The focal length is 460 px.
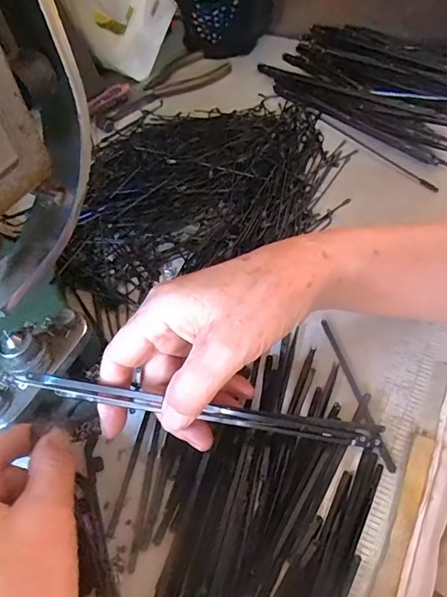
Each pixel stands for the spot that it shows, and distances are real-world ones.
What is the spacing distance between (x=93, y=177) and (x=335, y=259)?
0.248m

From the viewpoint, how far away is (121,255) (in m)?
0.351

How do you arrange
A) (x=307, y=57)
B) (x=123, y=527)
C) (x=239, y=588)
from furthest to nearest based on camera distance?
(x=307, y=57) > (x=123, y=527) > (x=239, y=588)

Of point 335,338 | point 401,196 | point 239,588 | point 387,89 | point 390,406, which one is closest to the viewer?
point 239,588

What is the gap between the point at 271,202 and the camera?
368 millimetres

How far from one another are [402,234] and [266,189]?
154mm

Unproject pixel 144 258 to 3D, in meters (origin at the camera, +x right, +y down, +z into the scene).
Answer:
(-0.060, -0.030, 0.349)

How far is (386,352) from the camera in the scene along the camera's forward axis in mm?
289

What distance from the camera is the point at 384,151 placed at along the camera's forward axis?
1.322 feet

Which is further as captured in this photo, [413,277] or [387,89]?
[387,89]

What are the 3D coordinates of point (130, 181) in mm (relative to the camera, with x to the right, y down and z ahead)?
(-78, -98, 384)

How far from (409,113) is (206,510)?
383 millimetres

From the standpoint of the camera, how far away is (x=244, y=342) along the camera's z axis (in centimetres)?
21.2

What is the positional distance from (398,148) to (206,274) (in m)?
0.263

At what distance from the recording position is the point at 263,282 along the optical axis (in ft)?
0.716

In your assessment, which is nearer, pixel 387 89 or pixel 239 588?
pixel 239 588

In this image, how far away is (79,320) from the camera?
278mm

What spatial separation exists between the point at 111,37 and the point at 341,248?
1.291 ft

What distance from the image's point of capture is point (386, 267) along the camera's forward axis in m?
0.238

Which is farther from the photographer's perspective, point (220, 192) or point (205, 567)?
point (220, 192)

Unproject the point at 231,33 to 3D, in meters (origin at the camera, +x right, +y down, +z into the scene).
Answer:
(0.009, -0.300, 0.521)

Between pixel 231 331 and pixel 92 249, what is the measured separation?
0.181 meters

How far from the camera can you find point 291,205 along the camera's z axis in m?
0.369
